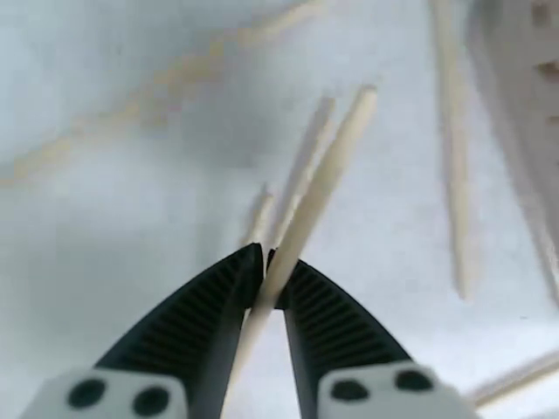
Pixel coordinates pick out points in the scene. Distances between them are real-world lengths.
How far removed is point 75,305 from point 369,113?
0.142m

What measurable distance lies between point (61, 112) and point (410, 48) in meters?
0.127

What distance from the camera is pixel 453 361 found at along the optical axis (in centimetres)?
17.3

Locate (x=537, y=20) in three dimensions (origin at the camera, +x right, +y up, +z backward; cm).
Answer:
(7.3, 5.5, -11.4)

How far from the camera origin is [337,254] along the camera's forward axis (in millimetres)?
159

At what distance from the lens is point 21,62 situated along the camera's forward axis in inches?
5.49

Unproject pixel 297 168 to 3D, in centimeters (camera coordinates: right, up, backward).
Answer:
(0.4, 1.6, -15.0)

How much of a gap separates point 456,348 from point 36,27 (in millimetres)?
206

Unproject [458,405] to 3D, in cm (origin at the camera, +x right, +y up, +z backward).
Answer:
(3.0, -3.5, -7.0)

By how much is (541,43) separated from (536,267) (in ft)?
0.295

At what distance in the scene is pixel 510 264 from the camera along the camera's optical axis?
16.1 cm

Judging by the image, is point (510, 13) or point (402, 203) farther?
point (402, 203)

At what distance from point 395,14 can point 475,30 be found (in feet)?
0.093

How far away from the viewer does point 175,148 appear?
0.148m

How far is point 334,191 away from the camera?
151 mm

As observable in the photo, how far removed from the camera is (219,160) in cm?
14.9

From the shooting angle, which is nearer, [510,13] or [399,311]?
[510,13]

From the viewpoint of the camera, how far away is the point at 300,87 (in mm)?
142

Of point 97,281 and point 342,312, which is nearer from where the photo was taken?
point 342,312

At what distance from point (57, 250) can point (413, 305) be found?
0.148m

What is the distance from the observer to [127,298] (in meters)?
0.165
